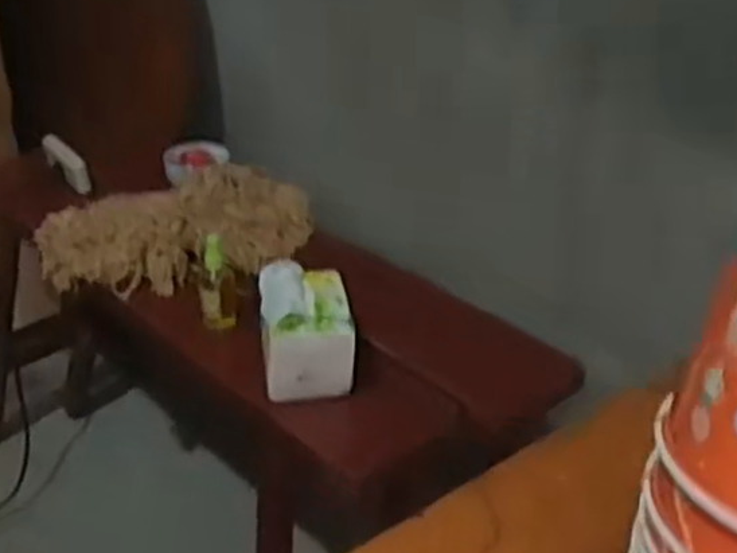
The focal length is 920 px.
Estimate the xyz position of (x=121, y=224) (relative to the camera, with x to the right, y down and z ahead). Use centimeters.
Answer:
(-32.8, -7.0, 121.0)

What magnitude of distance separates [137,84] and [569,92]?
91.9 cm

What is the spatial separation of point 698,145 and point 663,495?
791mm

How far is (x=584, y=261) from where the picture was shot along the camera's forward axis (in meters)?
1.154

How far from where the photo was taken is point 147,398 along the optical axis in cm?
169.9

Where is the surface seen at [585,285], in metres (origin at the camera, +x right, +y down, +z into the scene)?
(0.270, 0.012, 1.151)

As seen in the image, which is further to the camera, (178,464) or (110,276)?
(178,464)

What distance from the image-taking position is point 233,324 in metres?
1.109

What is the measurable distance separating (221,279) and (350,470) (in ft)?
0.910

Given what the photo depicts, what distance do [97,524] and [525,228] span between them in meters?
0.911

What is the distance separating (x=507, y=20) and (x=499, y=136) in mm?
138

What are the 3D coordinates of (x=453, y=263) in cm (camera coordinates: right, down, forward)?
(10.6, -1.7, 115.0)

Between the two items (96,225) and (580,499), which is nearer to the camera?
(580,499)

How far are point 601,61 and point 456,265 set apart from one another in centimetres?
30.8

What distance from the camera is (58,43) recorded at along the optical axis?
1.695 m

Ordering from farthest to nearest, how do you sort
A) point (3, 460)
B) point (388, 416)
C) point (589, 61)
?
point (3, 460) > point (589, 61) > point (388, 416)

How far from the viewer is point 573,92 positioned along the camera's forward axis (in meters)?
1.148

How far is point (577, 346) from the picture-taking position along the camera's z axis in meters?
1.131

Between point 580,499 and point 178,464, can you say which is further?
point 178,464

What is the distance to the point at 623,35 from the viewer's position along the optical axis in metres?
1.149

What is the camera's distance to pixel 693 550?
0.448m

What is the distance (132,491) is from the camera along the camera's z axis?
1.594 metres

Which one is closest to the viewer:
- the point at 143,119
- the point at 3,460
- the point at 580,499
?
the point at 580,499
